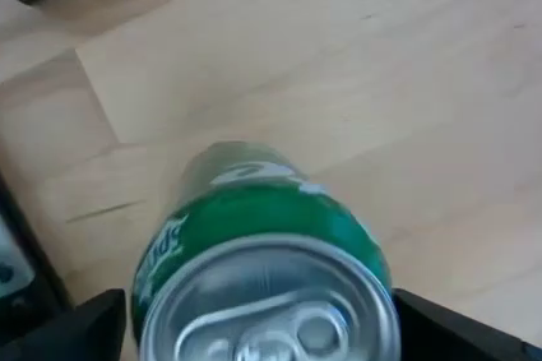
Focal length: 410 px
I want to know how far the can is from the camera.
Answer: Approx. 80 millimeters
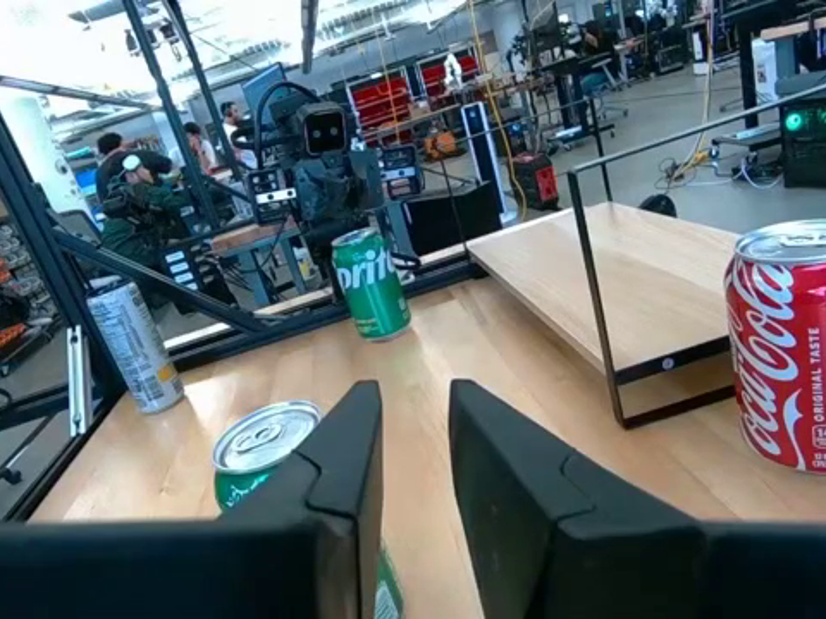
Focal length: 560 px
I want to know how far the green can @ (264, 437) is from the camera.
Answer: Approx. 252 millimeters
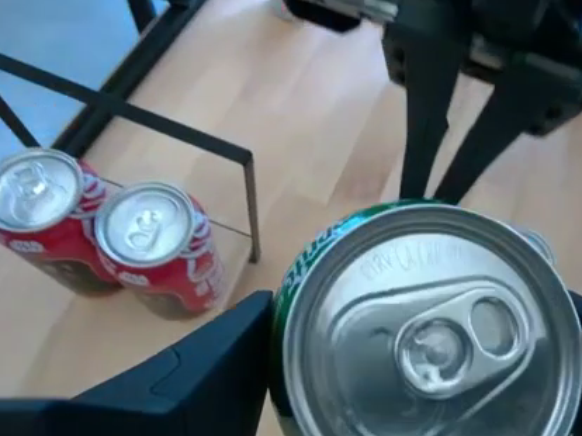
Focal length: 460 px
I want to know how far the silver can @ (435, 338) is from the camera.
Answer: Approx. 80 millimeters
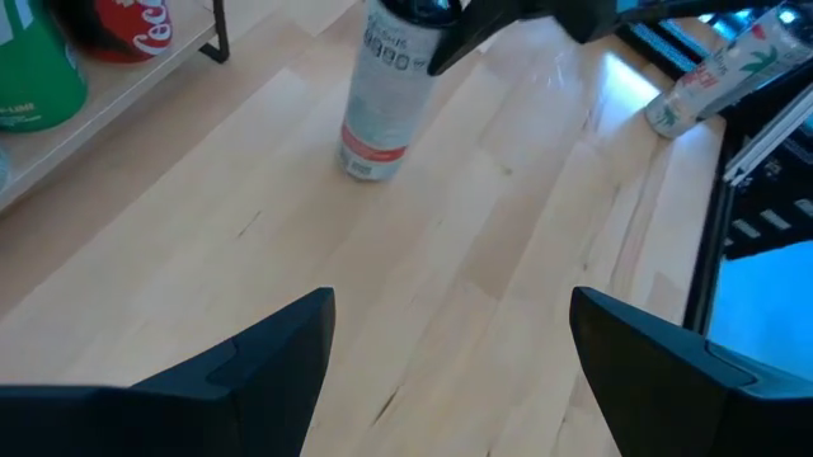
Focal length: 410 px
I want to know how far the green can @ (43, 86) is from the camera.
Answer: Approx. 227 millimeters
